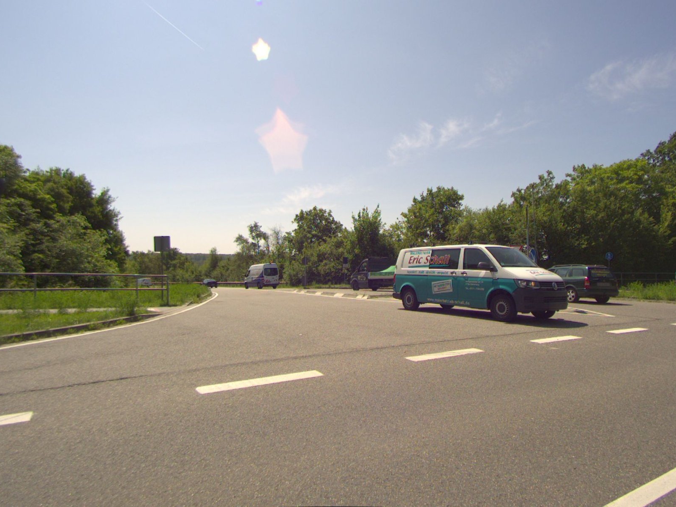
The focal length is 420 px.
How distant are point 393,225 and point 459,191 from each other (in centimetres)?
794

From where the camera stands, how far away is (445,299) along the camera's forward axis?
11.7m

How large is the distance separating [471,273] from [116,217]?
40114 mm

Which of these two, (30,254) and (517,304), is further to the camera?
(30,254)

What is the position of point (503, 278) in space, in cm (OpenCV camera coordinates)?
(404, 58, 1012)

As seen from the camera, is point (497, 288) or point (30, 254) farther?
point (30, 254)

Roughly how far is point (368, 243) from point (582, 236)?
18.2 meters

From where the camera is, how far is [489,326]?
28.7 feet

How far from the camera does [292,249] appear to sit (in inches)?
2085

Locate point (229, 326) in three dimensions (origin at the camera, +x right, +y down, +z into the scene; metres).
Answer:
(-2.30, 1.48, 8.76)

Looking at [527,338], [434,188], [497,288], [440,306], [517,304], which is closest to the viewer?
[527,338]

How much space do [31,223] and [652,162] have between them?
53741 mm

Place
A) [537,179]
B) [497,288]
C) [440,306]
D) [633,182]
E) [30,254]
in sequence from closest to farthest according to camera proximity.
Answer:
[497,288], [440,306], [30,254], [633,182], [537,179]

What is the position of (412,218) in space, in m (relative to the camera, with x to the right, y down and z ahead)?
(7.66, -3.48, 42.68)

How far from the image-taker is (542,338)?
751 centimetres

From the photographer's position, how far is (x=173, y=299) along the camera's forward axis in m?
15.7

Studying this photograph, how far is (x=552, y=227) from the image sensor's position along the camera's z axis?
113ft

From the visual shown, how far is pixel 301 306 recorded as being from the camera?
13.0 metres

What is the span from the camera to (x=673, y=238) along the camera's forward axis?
34650 millimetres

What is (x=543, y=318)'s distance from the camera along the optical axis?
1026 centimetres

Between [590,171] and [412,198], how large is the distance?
57.6 ft

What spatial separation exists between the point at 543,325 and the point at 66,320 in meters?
10.3

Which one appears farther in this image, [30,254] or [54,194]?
[54,194]
